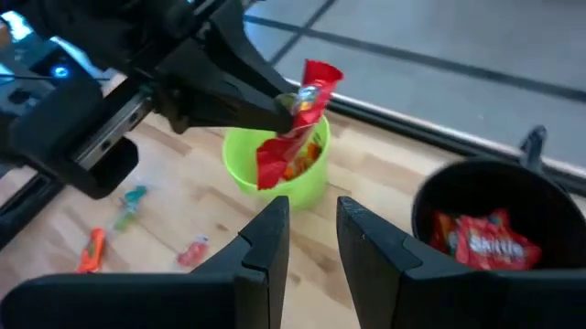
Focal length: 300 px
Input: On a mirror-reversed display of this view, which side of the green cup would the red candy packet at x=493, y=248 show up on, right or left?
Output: left
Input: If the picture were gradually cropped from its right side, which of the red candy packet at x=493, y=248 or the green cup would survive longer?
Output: the green cup
